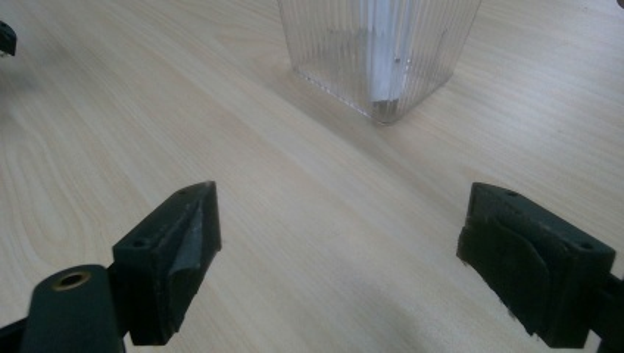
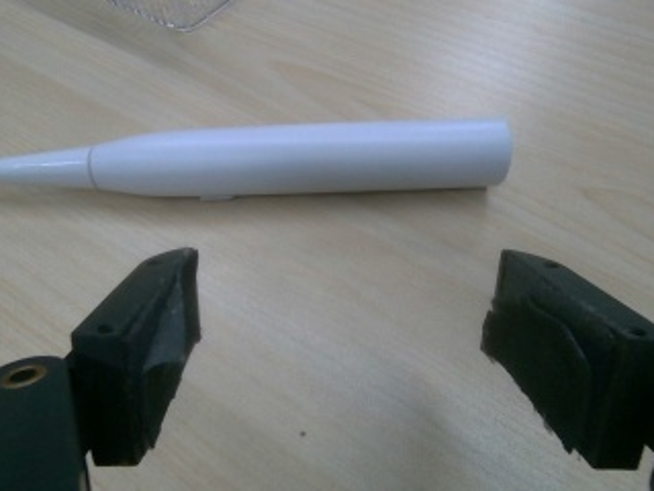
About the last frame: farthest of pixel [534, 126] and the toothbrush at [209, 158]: pixel [534, 126]
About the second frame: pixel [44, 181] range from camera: 0.16 meters
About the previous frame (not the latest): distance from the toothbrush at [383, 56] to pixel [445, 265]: 0.11 meters
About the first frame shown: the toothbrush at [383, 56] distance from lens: 0.17 meters
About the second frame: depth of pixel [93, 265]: 0.15 meters
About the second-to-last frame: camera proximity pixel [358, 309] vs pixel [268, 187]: pixel [358, 309]
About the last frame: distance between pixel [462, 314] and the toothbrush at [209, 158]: 0.10 meters
